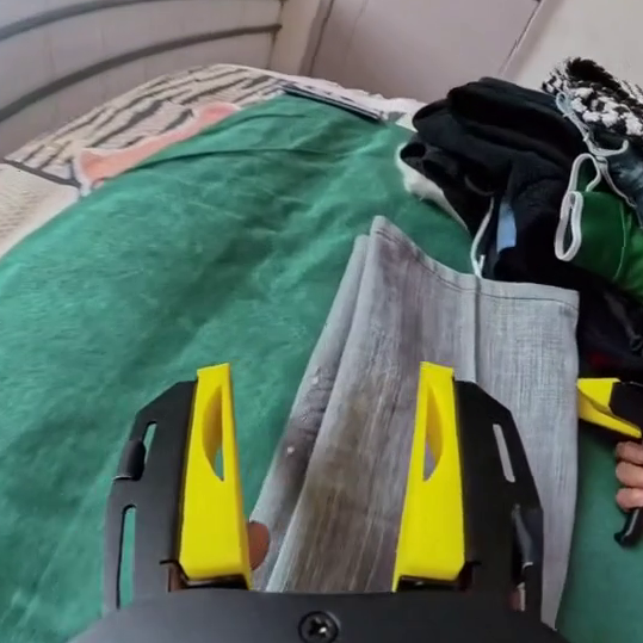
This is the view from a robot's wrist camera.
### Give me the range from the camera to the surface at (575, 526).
9.1in

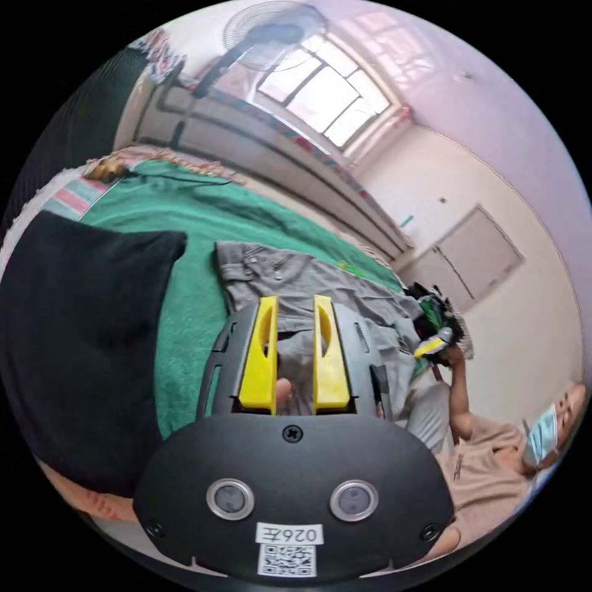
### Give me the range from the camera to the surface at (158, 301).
7.1in

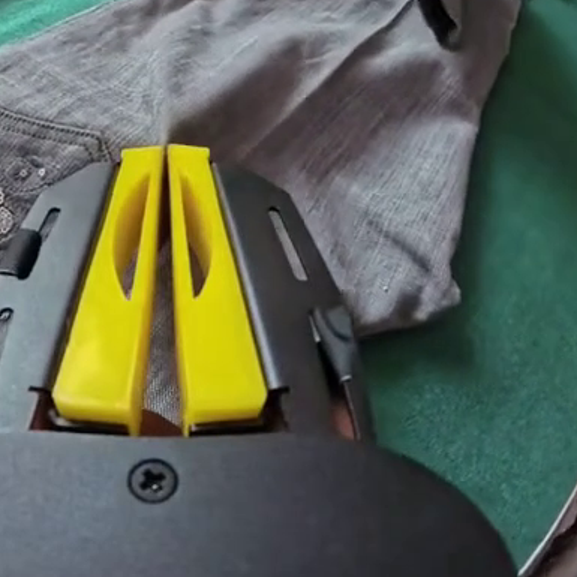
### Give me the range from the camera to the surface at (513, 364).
12.0in

